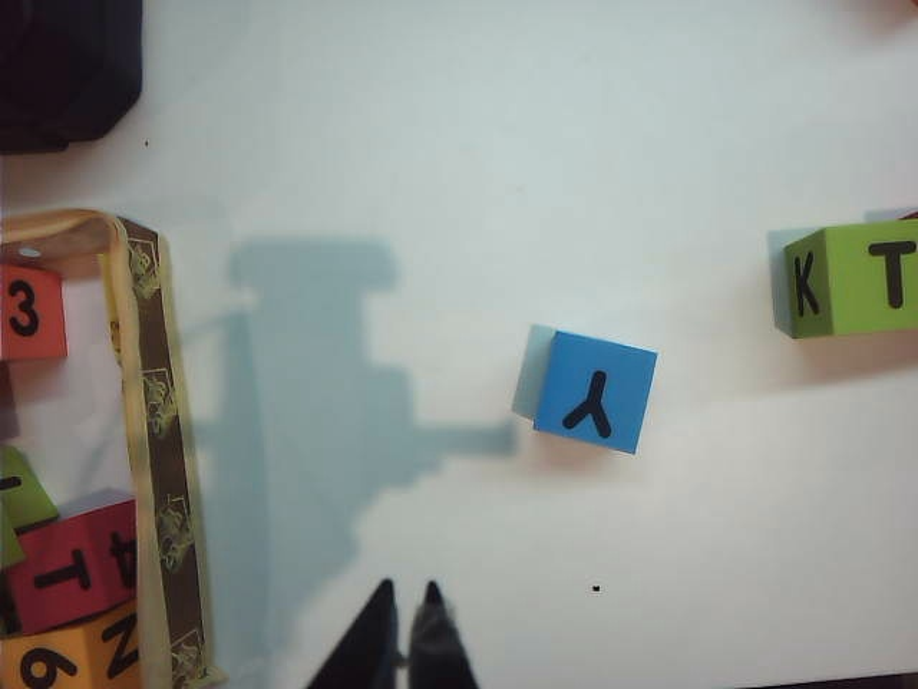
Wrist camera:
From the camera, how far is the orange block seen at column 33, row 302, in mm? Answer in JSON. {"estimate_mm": 371}
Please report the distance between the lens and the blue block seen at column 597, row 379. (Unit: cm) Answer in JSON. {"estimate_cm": 31.4}
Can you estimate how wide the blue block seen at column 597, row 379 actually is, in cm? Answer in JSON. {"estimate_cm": 4.9}
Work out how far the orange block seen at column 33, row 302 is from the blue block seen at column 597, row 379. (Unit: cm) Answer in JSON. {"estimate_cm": 31.7}
